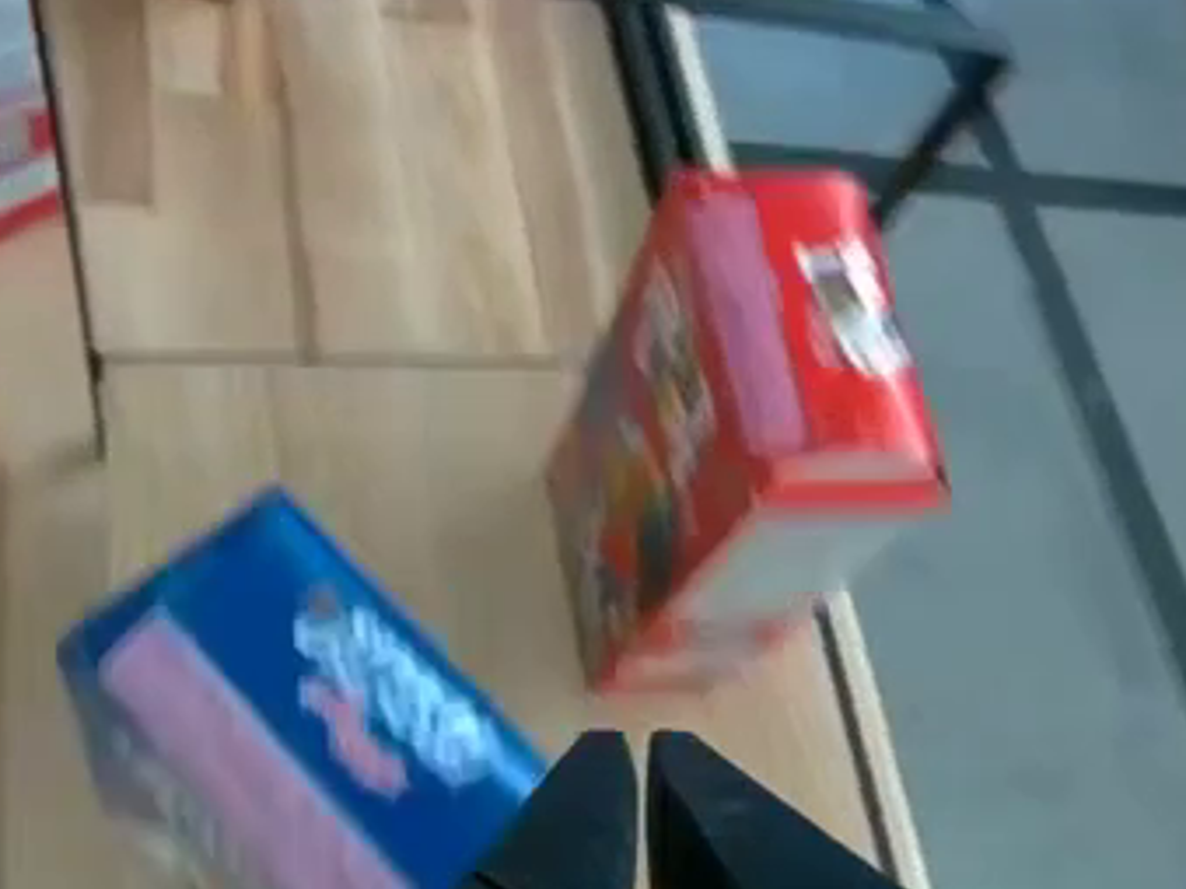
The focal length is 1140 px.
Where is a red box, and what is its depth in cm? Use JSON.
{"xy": [743, 467], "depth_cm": 20.4}
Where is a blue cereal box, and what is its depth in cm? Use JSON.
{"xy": [323, 768], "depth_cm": 15.3}
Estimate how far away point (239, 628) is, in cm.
15.7
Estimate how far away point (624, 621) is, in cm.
27.1
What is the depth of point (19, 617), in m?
0.317
